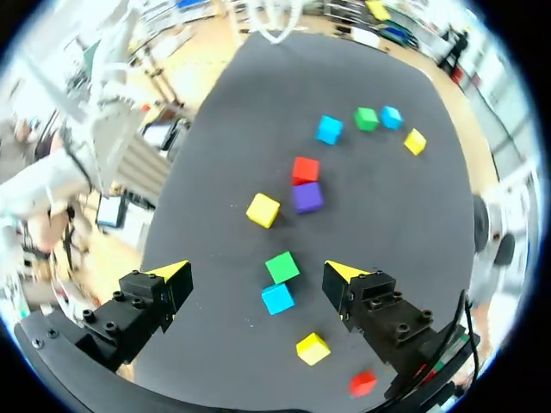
camera depth of the yellow cube at [312, 348]: 162 mm
Distance (the yellow cube at [312, 348], point [354, 336]): 78 mm
point [311, 133] z-depth: 282 mm
